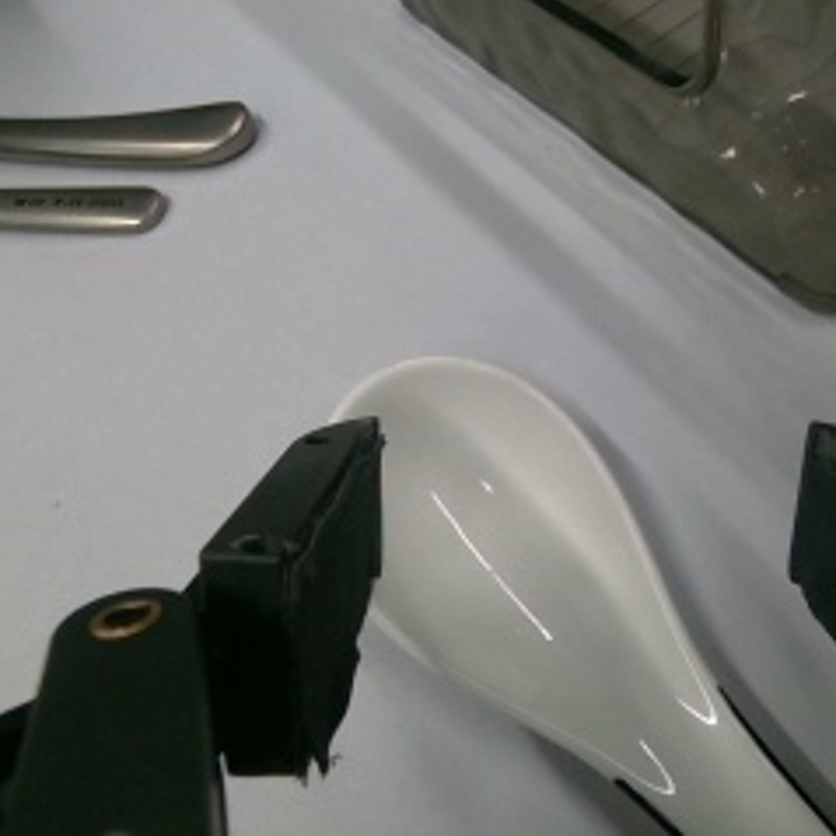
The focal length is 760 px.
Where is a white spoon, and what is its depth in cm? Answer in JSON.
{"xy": [526, 557], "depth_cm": 10.8}
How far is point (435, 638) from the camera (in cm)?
10.5
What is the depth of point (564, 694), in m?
0.10
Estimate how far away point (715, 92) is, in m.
0.12
